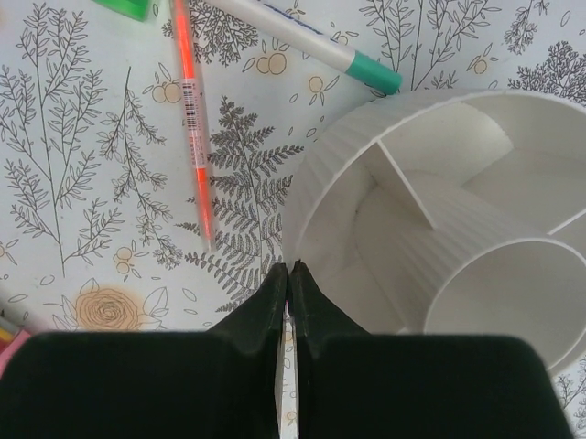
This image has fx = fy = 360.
Depth comparison of the surface at (470,176) and the surface at (0,294): the farther is the surface at (0,294).
When the surface at (203,253) and the surface at (417,170) are compared by distance to the camera, the closer is the surface at (417,170).
From the surface at (178,71) to the surface at (203,253) it is 11.0 cm.
In this image, the depth of the surface at (178,71) is roughly 19.5 cm.
The camera sees the surface at (551,26) at a depth of 20.2 cm.
The surface at (92,20) appears at a camera distance of 18.3 cm.
